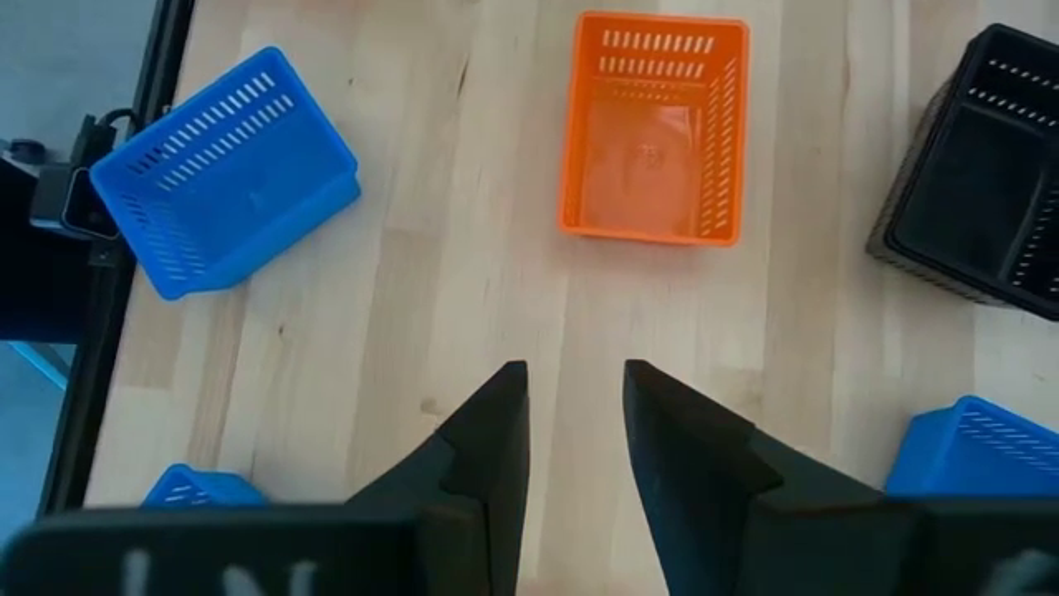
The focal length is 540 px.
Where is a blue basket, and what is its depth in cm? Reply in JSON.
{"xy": [234, 176], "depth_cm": 41.1}
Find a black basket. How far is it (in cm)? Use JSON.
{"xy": [965, 230], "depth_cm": 36.2}
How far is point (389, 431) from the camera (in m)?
0.381
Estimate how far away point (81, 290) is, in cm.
41.7
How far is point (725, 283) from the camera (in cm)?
38.3
